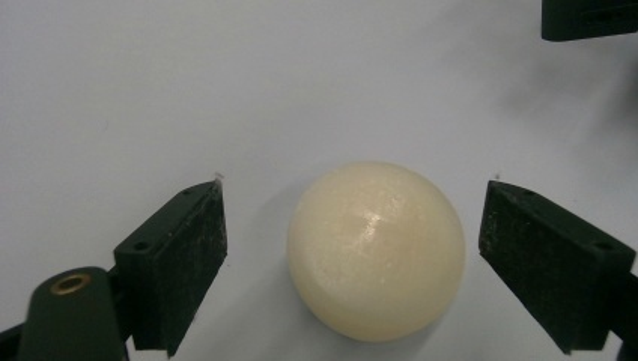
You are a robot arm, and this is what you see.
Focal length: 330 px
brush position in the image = can't see any brush
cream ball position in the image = <376, 250>
